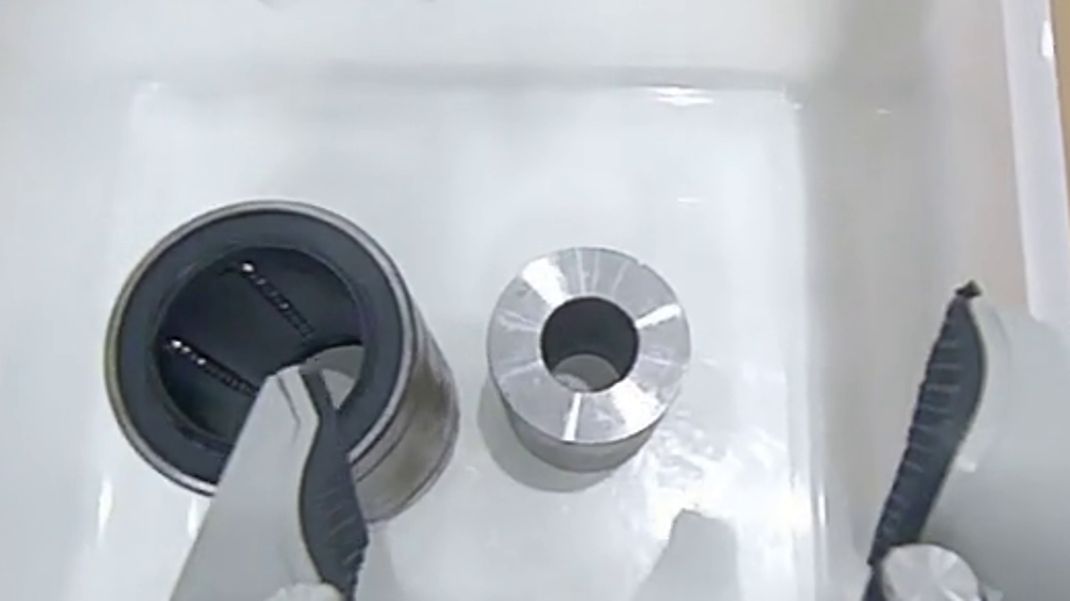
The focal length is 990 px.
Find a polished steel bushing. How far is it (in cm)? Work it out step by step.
Location: (517, 336)
Opposite edges: (515, 433), (656, 274)
Apparent span = sqrt((656 - 515)^2 + (433 - 274)^2) = 213 px
Actual span ≈ 4.0 cm
Distance = focal length * actual span / apparent span = 990 * 4.0 / 213 = 18.6 cm
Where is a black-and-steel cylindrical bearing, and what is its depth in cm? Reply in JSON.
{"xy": [157, 369], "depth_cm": 16.3}
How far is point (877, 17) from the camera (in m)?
0.212
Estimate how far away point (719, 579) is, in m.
0.228
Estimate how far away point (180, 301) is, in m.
0.166
